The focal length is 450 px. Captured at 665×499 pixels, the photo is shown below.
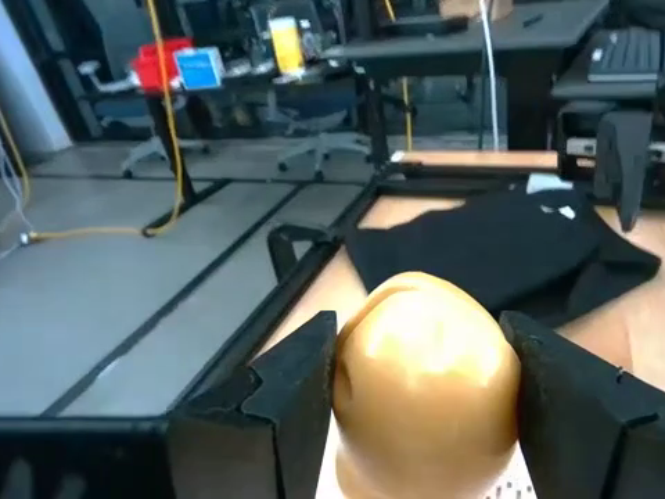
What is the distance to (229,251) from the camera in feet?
7.704

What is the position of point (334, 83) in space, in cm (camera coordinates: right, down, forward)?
(1.3, -67.7, 184.8)

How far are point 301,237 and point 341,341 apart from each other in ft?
1.367

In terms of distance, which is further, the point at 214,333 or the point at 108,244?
the point at 108,244

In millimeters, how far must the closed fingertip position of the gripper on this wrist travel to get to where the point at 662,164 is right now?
255

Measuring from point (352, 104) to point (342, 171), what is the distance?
1.517 feet

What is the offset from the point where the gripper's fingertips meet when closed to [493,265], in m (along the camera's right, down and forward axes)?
(0.125, -0.006, 0.287)

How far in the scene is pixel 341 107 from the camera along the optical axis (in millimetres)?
3084

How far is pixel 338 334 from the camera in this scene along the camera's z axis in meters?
0.098

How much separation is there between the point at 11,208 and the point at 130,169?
2.664 ft

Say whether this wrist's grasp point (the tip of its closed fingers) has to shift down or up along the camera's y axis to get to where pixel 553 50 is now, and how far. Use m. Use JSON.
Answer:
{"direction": "up", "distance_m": 0.357}

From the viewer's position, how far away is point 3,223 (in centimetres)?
313.0

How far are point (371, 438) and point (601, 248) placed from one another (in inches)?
15.27

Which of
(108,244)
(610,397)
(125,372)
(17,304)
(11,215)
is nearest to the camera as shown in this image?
(610,397)

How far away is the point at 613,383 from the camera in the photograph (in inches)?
2.54

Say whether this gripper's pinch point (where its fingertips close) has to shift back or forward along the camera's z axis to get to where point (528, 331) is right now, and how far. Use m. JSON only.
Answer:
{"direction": "back", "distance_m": 0.020}

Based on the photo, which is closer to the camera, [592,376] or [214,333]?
[592,376]

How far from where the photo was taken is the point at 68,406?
1.591 meters

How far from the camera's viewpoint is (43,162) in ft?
14.423

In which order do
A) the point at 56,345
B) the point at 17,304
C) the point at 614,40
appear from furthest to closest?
the point at 17,304
the point at 56,345
the point at 614,40

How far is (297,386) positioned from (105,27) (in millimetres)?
4388

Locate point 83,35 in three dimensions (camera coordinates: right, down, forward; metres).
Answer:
(-2.014, -1.747, 3.884)

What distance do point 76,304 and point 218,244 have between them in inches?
26.86

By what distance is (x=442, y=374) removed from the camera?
3.15 inches

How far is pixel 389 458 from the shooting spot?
0.084 meters

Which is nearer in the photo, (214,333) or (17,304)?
(214,333)

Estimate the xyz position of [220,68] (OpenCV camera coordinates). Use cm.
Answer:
(-49.5, -81.3, 208.1)
